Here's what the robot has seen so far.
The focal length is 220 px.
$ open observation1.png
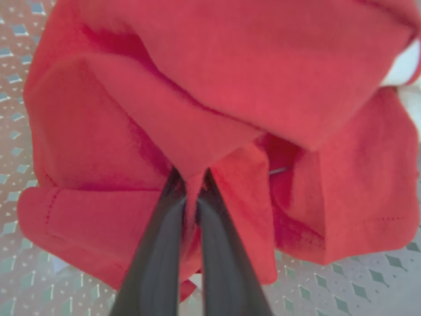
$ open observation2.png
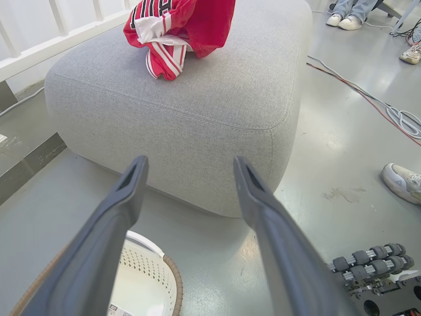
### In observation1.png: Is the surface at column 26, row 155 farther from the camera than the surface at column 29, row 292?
Yep

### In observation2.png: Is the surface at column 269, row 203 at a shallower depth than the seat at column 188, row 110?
Yep

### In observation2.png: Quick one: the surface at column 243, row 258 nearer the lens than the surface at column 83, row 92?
Nope

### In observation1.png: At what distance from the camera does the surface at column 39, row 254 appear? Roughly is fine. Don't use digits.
Four inches

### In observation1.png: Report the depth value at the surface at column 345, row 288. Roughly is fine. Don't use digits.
Five inches

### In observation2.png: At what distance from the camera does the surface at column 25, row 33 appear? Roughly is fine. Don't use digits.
Twenty-nine inches

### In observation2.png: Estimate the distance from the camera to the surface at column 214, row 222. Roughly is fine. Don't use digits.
Twenty-three inches

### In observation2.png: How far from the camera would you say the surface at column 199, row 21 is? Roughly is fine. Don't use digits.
Fourteen inches

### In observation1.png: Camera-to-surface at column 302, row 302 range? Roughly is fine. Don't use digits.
Five inches

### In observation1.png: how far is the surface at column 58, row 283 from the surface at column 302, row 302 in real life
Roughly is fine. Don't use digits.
Five inches

